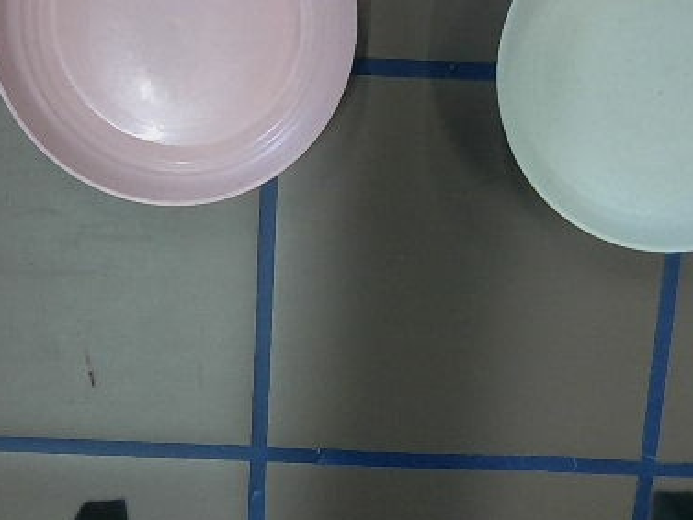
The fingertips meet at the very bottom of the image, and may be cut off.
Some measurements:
<question>Alignment to the cream plate near column 675, row 65, two components please: lateral and vertical.</question>
<answer>Right by 7.3 inches, up by 4.0 inches.</answer>
<question>Which way is the pink plate near column 170, row 13 from the hand, and how far along each of the hand's axes?</question>
<answer>Left by 3.8 inches, up by 5.1 inches, forward by 13.0 inches.</answer>
<question>What's the depth to the cream plate near column 675, row 65?</question>
<answer>Approximately 18.8 inches.</answer>
